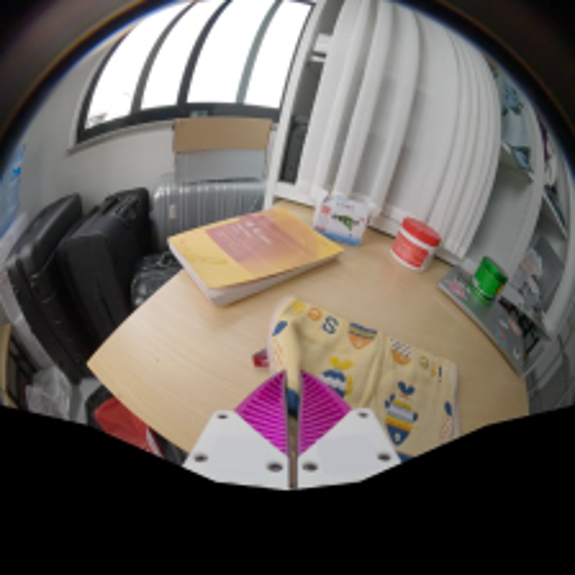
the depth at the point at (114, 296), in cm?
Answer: 54.4 centimeters
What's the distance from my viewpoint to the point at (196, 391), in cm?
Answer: 17.1 centimeters
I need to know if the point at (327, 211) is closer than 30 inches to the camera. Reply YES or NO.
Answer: YES
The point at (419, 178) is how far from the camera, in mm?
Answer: 416 millimeters
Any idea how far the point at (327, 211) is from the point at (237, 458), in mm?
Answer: 417 millimeters
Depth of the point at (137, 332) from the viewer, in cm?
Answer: 19.9 centimeters
